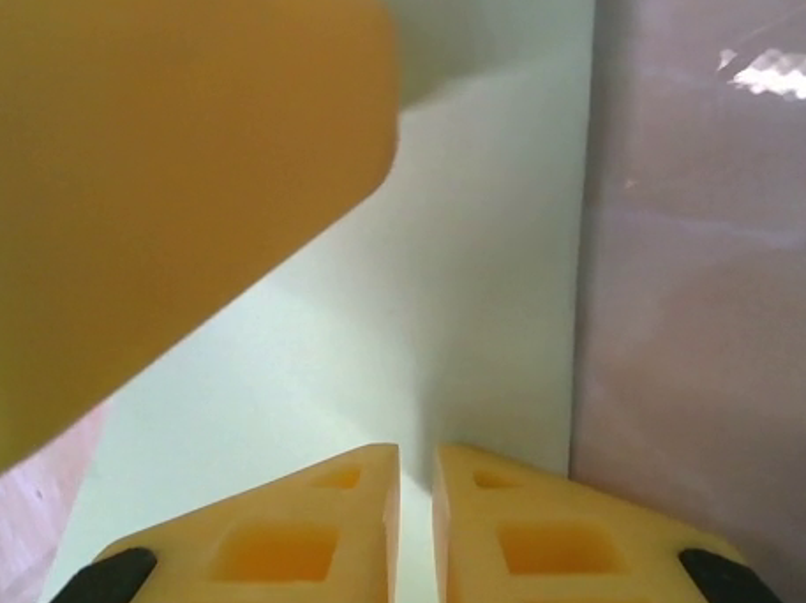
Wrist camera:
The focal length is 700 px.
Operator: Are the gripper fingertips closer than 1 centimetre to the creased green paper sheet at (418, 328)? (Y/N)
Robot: N
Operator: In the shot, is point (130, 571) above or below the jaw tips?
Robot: below
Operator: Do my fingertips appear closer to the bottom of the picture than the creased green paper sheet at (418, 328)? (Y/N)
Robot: Y
